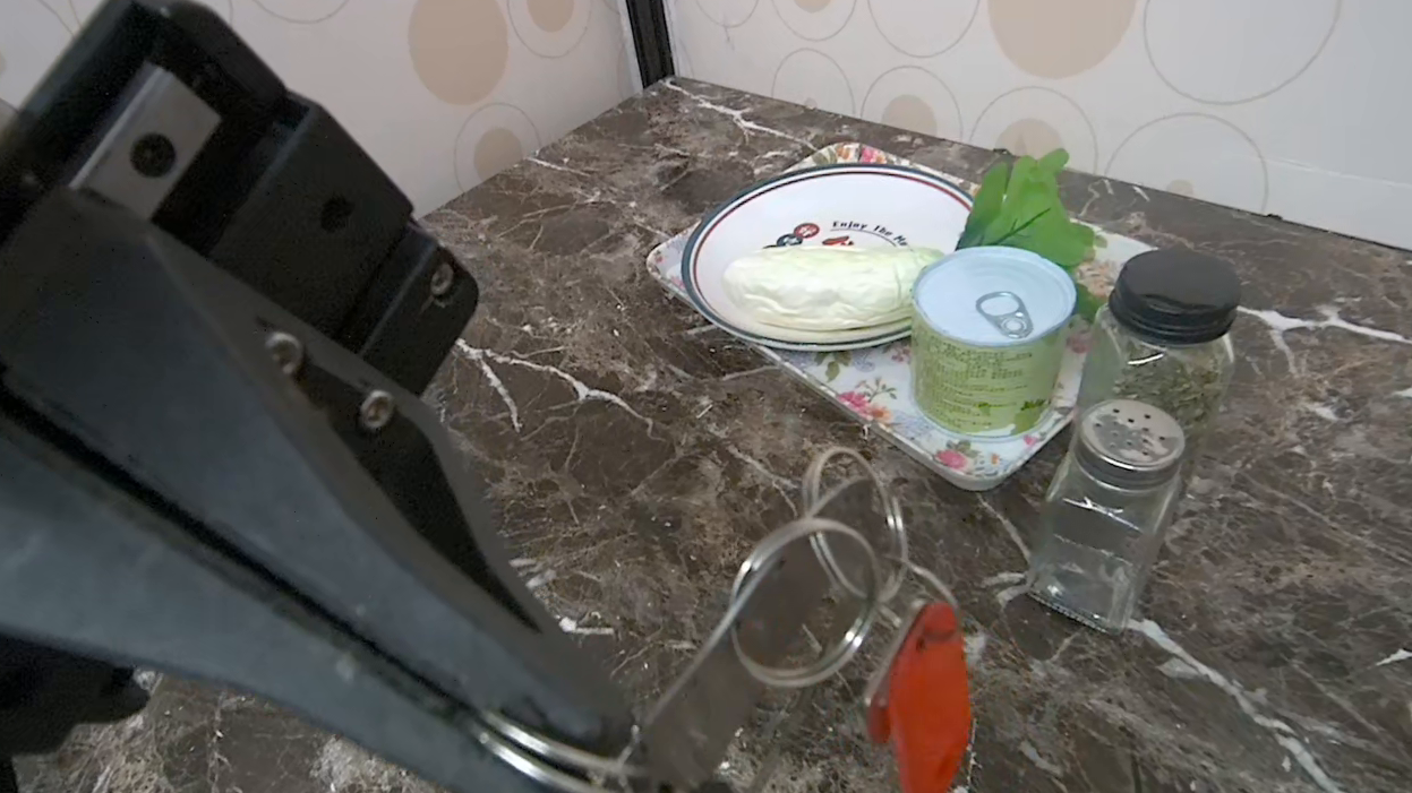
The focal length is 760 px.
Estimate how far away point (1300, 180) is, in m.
0.496
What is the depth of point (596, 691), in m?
0.089
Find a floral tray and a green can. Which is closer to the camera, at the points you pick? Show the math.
Floral tray: pixel (864, 382), depth ≈ 43.9 cm
Green can: pixel (992, 298), depth ≈ 37.5 cm
Comparison: 37.5 < 43.9
Closer: green can
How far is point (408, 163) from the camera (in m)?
0.741
